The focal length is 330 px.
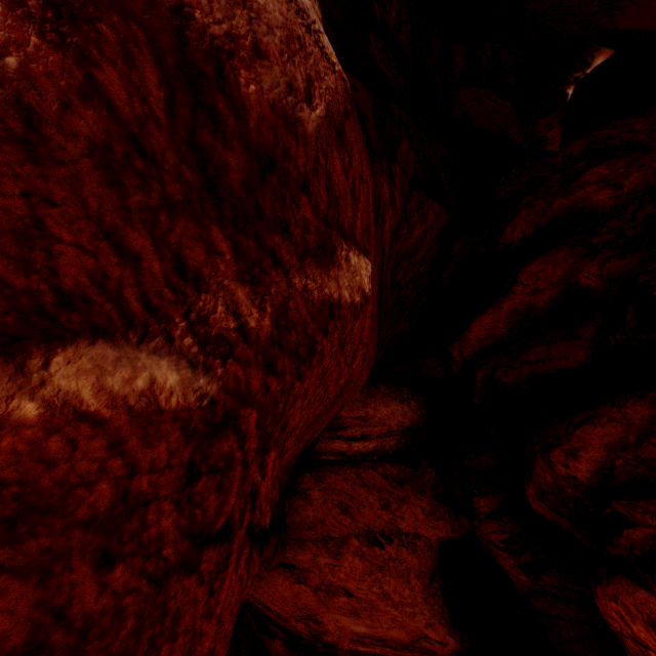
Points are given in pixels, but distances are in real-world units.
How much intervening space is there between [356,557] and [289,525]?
1.60 meters

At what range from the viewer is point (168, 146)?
1.71 m

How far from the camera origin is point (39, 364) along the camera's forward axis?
1266 mm

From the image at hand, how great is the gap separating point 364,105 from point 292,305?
3.27 m

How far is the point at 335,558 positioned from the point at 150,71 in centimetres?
836

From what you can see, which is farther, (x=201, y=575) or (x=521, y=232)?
(x=521, y=232)

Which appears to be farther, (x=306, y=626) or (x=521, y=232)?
(x=306, y=626)

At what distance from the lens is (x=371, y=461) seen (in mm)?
7828

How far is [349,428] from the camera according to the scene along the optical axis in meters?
7.81

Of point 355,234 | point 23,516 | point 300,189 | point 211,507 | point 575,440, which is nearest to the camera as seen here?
point 23,516

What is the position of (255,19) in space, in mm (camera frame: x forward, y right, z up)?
(2121, -467, 1992)

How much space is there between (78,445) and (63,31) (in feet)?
5.55

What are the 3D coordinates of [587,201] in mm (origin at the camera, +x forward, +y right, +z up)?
(5016, 3973, 1936)

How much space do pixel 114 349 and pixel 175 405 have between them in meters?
0.39

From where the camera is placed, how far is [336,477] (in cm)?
763

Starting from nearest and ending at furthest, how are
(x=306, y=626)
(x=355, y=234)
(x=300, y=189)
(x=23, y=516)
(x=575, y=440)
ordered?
(x=23, y=516), (x=300, y=189), (x=355, y=234), (x=575, y=440), (x=306, y=626)

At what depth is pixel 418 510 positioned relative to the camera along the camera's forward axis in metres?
7.52

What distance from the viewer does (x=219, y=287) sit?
1.98 metres

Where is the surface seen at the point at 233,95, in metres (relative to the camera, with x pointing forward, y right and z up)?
(1.99, -0.57, 1.41)

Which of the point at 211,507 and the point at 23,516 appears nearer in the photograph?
the point at 23,516

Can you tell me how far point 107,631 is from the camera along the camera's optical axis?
1.61m

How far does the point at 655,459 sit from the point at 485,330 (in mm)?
3103

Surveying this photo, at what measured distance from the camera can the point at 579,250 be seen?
4.90 meters
